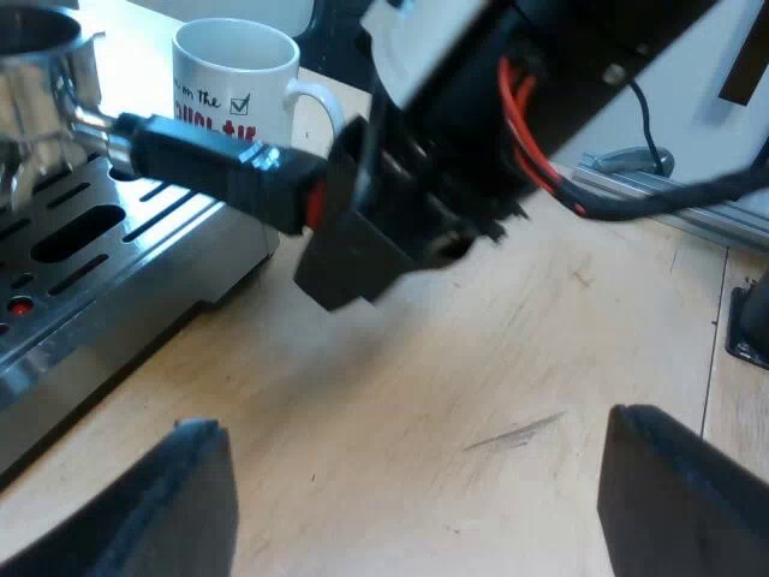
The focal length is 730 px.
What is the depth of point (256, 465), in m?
0.35
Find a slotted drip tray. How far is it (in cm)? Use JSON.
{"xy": [96, 259], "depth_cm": 35.5}
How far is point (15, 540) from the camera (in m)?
0.30
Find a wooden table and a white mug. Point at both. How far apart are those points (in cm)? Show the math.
Wooden table: at (505, 385), depth ≈ 42.1 cm
White mug: at (234, 78), depth ≈ 45.3 cm
Gap across the image ≈ 24.7 cm
Depth gap = 45.3 - 42.1 = 3.2 cm
Straight-line distance = √(gap across the image² + depth gap²) = √(24.7² + 3.2²) = 24.9 cm
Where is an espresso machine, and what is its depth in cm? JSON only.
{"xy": [72, 355], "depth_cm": 31.6}
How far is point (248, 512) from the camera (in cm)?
33.0
